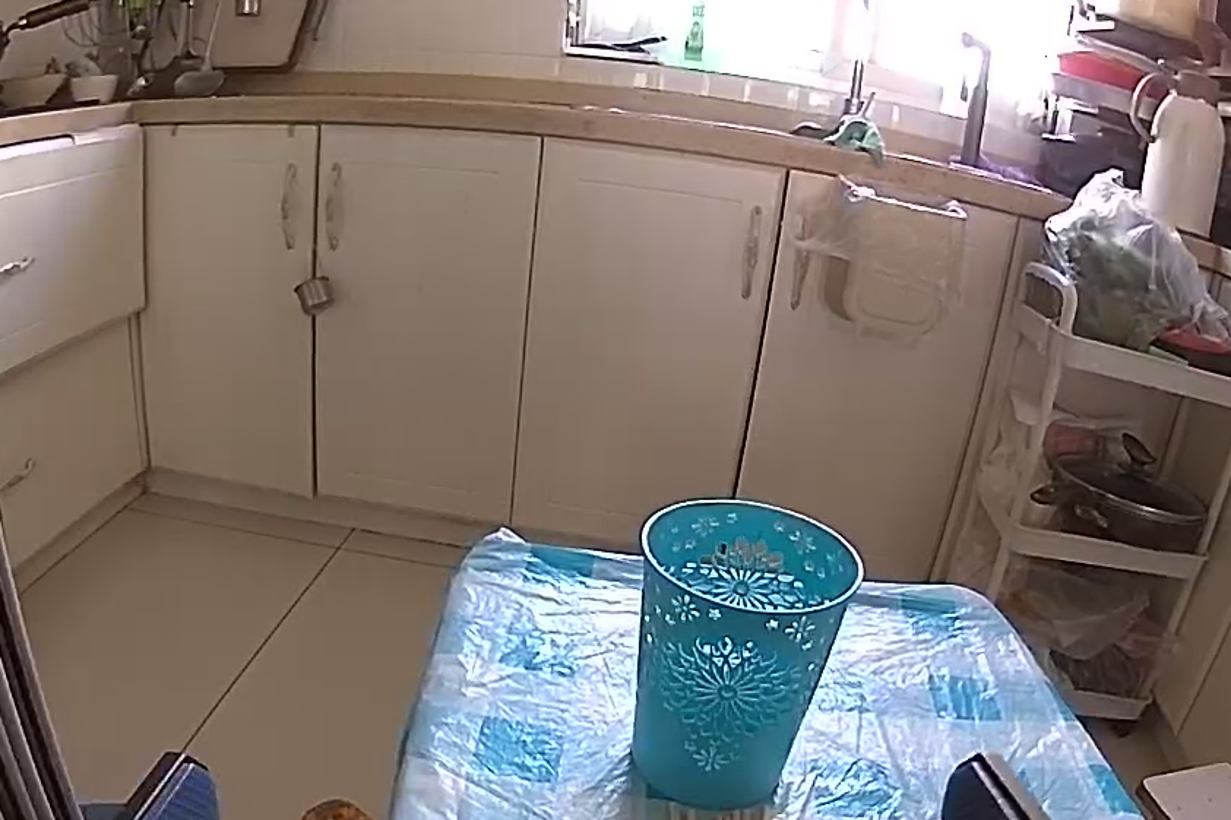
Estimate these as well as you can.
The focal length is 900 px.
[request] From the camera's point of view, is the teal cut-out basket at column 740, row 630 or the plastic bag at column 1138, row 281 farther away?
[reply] plastic bag
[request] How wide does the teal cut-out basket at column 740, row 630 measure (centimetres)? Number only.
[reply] 10.7
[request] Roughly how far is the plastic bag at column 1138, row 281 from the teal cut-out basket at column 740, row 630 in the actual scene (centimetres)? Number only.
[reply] 89.8
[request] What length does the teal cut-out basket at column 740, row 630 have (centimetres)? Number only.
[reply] 19.4
